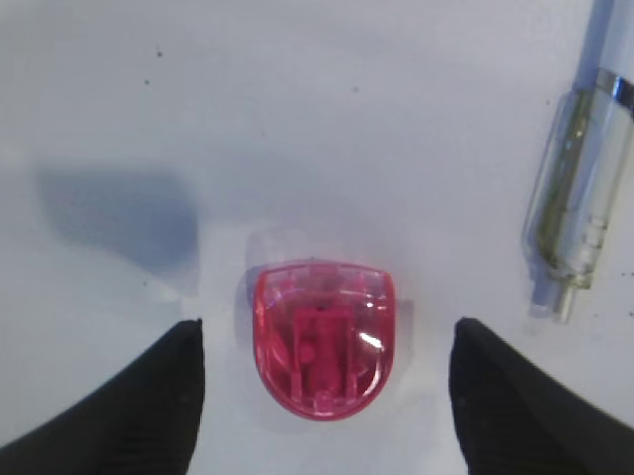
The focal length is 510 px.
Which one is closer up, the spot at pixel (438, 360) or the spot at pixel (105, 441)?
The spot at pixel (105, 441) is closer to the camera.

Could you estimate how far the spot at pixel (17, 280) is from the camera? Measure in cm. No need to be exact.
It's 14 cm away.

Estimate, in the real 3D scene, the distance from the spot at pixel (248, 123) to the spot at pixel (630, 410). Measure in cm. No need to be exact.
Close to 14 cm.

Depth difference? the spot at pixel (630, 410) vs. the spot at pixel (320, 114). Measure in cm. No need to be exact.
2 cm more distance.

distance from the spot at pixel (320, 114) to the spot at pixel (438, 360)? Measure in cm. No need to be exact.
It's about 8 cm.

